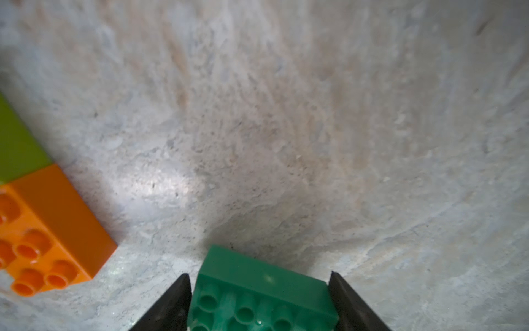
What movement along the gripper's own three axes takes its tips to the orange brick seen at (57, 246)?
8.4 centimeters left, 2.9 centimeters up, 0.6 centimeters back
Exercise: find the lateral displacement from the fingertips to the studs-up green brick seen at (248, 295).
0.4 centimeters left
